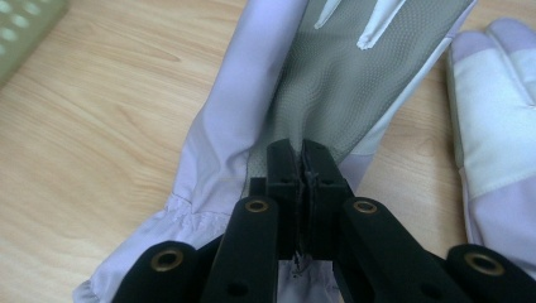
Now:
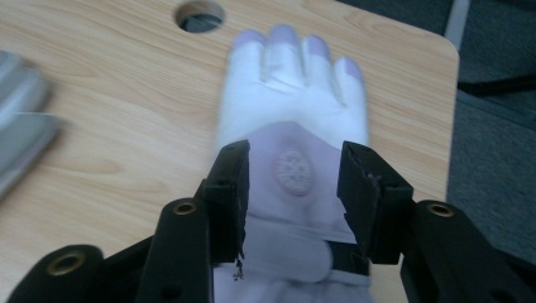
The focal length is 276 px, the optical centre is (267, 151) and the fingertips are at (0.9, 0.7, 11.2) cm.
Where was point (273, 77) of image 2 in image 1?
out of view
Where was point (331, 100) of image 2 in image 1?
out of view
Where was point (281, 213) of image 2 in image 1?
out of view
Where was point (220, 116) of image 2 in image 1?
[468, 146]
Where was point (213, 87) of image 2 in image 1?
[422, 103]
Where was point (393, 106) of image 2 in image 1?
out of view
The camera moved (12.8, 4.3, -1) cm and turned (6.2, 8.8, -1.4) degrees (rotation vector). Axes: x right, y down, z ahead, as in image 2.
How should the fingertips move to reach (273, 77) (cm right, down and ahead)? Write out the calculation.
In image 1: out of view, so can't triangulate
Depth ~ 19.0 cm
Right of the camera = (x - centre x) * depth / focal length = (273 - 267) * 19.0 / 276 = 0.4 cm
Down from the camera = (y - centre y) * depth / focal length = (77 - 151) * 19.0 / 276 = -5.1 cm
Offset = (right, down, depth) - fingertips = (0.4, -5.1, 19.0) - (0.9, 0.7, 11.2) = (-0.5, -5.8, 7.8) cm
Between the fingers? no
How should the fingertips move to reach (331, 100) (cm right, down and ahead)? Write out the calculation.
In image 1: out of view, so can't triangulate
Depth ~ 18.9 cm
Right of the camera = (x - centre x) * depth / focal length = (331 - 267) * 18.9 / 276 = 4.4 cm
Down from the camera = (y - centre y) * depth / focal length = (100 - 151) * 18.9 / 276 = -3.5 cm
Offset = (right, down, depth) - fingertips = (4.4, -3.5, 18.9) - (0.9, 0.7, 11.2) = (3.5, -4.2, 7.7) cm
Between the fingers? no
